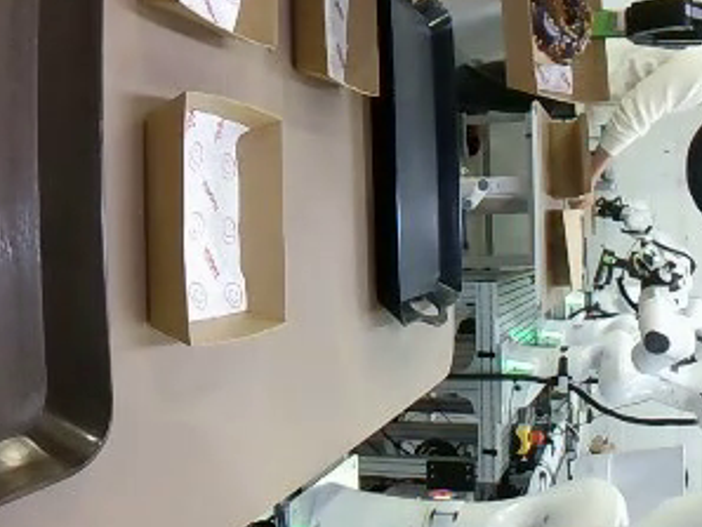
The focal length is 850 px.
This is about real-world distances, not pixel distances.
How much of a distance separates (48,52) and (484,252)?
249.3cm

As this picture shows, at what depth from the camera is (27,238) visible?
0.380m

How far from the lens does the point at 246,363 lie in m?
0.606

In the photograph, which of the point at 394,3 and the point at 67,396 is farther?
the point at 394,3

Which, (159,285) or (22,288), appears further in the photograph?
(159,285)

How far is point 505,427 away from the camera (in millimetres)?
2488

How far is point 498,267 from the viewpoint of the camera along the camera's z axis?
268.6 cm

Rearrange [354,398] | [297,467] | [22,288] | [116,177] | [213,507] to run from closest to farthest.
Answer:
[22,288], [116,177], [213,507], [297,467], [354,398]

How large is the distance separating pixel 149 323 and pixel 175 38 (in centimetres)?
18.2

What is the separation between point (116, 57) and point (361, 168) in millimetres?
421

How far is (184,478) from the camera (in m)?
0.513

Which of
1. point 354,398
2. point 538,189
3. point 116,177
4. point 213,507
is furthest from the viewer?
point 538,189

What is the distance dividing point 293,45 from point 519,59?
0.190m

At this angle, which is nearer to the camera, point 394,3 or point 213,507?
point 213,507

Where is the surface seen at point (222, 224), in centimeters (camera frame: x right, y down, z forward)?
(-8.6, -2.6, 57.1)

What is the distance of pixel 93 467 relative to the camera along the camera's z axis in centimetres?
42.6

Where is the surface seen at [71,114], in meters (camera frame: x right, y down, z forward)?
(-0.133, -0.072, 0.390)

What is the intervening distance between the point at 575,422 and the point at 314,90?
2.657m

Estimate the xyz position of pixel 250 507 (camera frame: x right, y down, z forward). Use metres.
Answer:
(-0.072, 0.177, 0.600)

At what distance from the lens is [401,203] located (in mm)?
897

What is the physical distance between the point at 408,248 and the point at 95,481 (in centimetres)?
54.8

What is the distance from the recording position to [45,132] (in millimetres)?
387

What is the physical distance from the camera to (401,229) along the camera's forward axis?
2.938 ft
